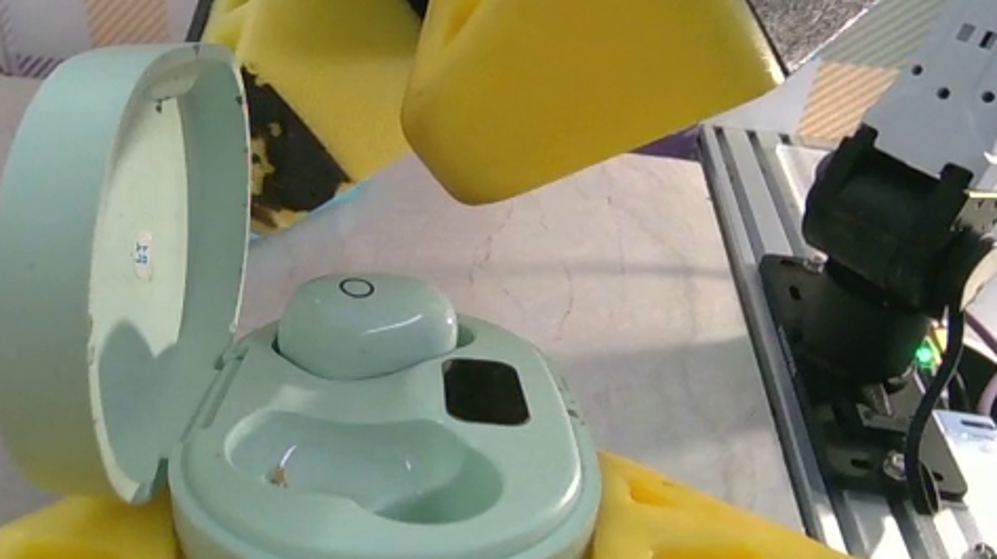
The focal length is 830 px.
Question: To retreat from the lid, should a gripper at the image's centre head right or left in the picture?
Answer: right

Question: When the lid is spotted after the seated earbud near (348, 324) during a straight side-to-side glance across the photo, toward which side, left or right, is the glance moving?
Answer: left

